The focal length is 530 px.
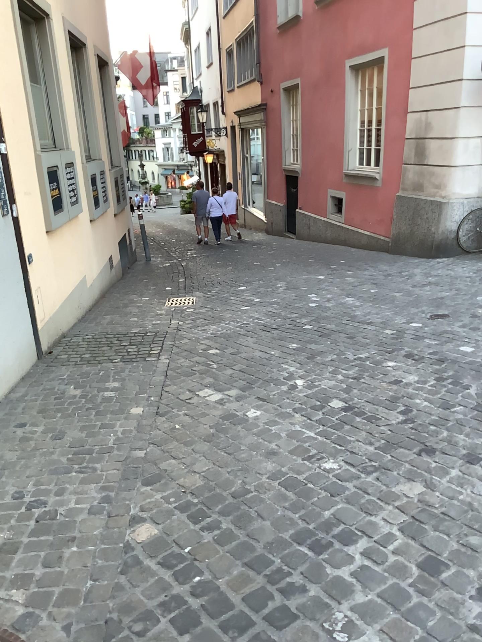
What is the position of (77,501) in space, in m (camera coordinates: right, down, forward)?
(-0.73, 0.85, 2.40)

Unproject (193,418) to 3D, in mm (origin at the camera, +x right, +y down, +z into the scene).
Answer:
(-283, 636, 3229)

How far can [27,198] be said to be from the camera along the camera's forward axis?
4559 millimetres

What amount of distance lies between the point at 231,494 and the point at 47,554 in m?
0.79

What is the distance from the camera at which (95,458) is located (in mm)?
2781

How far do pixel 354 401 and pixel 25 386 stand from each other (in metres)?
2.37

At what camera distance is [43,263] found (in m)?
4.92

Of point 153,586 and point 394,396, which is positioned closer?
point 153,586

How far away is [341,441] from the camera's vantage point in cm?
281

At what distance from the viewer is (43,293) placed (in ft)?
16.1

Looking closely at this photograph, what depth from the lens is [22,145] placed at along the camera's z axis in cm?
445

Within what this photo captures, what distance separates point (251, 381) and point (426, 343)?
4.90ft

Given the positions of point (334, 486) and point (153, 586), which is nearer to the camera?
point (153, 586)

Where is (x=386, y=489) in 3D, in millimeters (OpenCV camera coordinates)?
(643, 769, 2336)

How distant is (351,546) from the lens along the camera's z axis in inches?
77.9

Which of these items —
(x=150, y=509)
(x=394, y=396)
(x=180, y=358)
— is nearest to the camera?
(x=150, y=509)

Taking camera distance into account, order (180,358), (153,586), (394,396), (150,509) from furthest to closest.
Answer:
(180,358) → (394,396) → (150,509) → (153,586)

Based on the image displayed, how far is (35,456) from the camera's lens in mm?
2840

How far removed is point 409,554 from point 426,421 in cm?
117

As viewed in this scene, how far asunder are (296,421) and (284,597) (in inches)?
54.0

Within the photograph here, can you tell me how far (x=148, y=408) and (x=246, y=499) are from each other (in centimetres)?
125

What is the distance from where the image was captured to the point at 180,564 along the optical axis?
6.44 ft
